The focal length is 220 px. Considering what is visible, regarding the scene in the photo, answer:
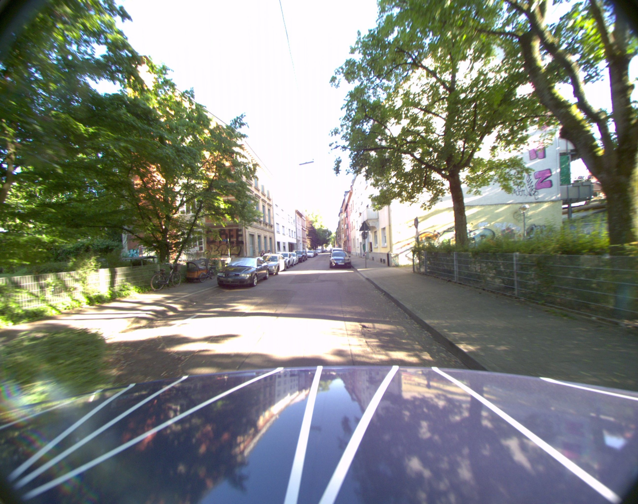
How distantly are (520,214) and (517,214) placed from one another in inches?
5.7

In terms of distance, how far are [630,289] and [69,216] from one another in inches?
657

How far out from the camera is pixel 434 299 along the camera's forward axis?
6623 millimetres

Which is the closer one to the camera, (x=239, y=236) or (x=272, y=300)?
(x=272, y=300)

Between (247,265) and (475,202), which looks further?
(475,202)

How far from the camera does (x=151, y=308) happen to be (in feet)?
24.2

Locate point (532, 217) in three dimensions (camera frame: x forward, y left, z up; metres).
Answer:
(15.02, -14.24, 2.50)

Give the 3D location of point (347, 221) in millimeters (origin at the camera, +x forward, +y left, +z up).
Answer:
(56764, -6811, 8263)

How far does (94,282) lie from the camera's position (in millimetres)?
8011

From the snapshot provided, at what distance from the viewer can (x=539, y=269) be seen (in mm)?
4609

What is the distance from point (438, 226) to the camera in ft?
50.5

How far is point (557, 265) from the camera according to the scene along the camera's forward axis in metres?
4.38

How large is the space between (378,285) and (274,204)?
2514 cm

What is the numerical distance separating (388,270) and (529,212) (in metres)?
10.4

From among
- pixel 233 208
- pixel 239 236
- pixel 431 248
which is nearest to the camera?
pixel 431 248

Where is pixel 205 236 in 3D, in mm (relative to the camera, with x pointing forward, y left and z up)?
(17521, 8993, 1391)

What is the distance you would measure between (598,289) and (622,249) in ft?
2.74

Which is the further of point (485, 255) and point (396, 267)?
point (396, 267)

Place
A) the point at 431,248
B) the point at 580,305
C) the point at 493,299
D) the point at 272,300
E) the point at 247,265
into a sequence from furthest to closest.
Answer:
the point at 247,265, the point at 431,248, the point at 272,300, the point at 493,299, the point at 580,305

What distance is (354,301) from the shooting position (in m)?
7.48

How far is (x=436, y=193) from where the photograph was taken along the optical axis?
9.88 m

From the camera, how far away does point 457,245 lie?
27.2ft

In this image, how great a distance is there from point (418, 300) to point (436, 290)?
60.8 inches
